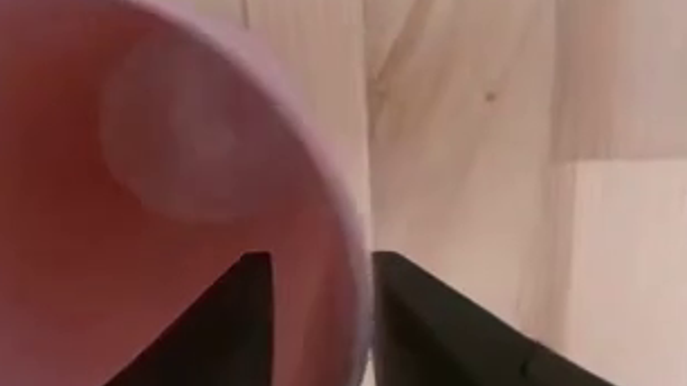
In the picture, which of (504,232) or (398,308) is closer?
(398,308)

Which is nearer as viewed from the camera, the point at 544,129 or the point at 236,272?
the point at 236,272

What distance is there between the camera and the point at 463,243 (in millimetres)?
195

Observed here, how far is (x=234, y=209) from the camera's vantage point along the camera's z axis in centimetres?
18.4

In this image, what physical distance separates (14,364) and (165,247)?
5.8 cm

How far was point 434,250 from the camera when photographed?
7.68 inches

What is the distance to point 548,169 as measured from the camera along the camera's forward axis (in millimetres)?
189

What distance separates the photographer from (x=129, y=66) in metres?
0.171

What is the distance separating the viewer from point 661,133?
18.6cm

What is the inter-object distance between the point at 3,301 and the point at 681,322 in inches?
6.58

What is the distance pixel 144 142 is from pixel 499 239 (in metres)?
0.094

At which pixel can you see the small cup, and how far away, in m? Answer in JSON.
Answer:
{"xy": [55, 207], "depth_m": 0.154}

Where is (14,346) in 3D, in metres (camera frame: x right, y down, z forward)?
(-0.058, 0.027, 0.124)

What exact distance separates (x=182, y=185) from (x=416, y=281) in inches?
3.96

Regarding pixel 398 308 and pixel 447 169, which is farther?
pixel 447 169

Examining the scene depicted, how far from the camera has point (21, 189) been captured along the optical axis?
14.3 centimetres

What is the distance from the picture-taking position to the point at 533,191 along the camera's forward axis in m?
0.191

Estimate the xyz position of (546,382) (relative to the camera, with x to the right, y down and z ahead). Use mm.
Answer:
(18, 17, 70)
